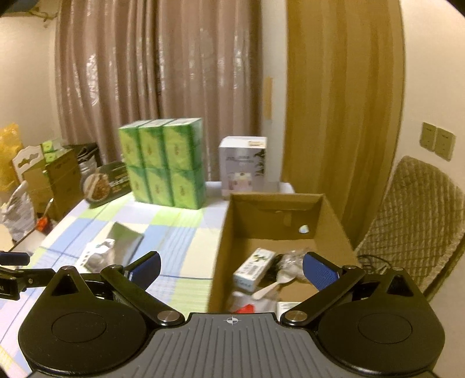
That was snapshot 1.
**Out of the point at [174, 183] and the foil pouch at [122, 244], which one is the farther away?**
The point at [174, 183]

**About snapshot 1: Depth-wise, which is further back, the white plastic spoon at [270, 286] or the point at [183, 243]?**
The point at [183, 243]

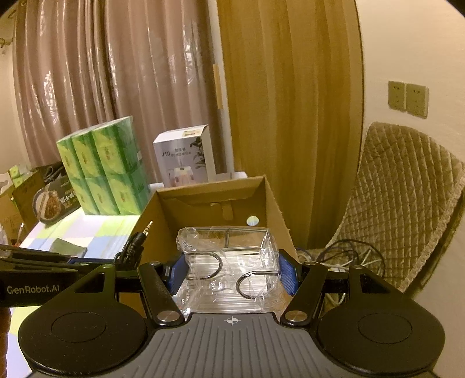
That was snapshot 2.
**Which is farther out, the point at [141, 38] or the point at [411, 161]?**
The point at [141, 38]

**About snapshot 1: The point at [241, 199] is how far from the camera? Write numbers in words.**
Four hundred seventy-seven millimetres

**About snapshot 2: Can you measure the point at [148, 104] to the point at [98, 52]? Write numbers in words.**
Five hundred seventy-eight millimetres

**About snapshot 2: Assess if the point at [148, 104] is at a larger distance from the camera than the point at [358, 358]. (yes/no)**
Yes

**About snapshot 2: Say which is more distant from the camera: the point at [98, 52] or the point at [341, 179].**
The point at [98, 52]

